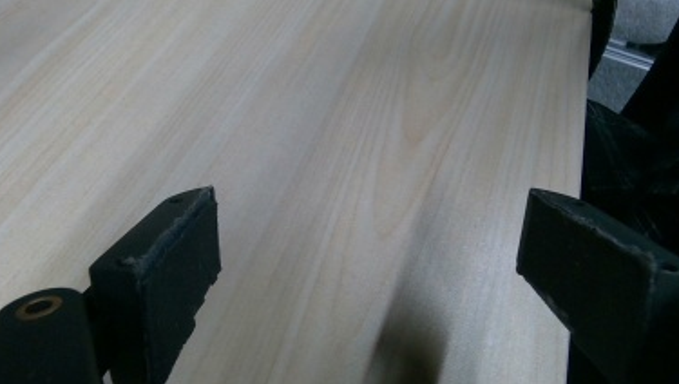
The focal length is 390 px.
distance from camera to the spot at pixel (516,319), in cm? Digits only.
12.9
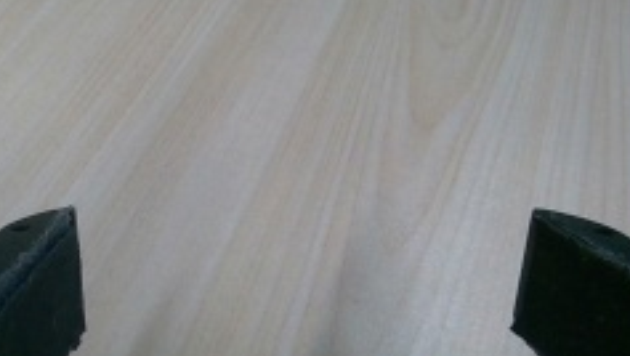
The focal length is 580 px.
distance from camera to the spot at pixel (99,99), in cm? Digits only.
15.1
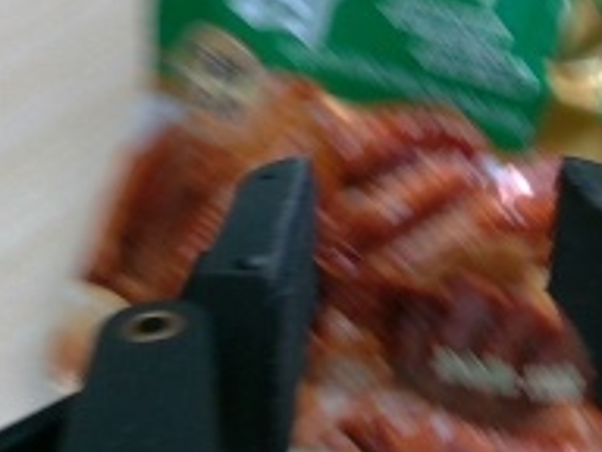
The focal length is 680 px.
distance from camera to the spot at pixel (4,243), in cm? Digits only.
22.6
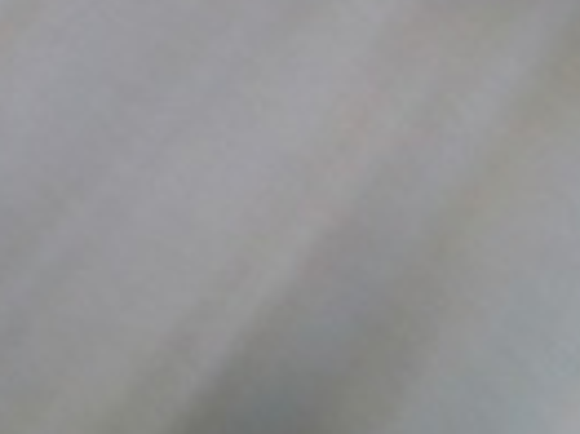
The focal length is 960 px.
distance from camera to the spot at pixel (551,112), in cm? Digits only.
18.3
